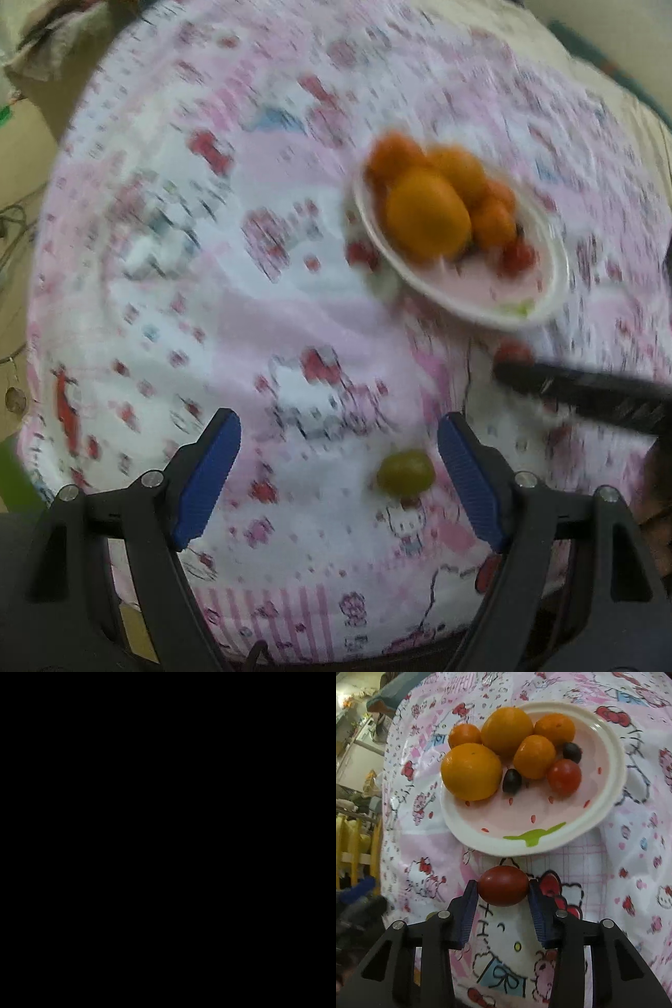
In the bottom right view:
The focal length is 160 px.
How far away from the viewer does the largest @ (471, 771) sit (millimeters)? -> 129
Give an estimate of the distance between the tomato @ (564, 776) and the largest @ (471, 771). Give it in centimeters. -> 7.9
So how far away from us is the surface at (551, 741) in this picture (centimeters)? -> 12.8
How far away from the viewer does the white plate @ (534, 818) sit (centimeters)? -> 13.9
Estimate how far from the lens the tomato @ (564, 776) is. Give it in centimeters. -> 11.3
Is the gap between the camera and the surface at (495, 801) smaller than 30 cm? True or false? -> true
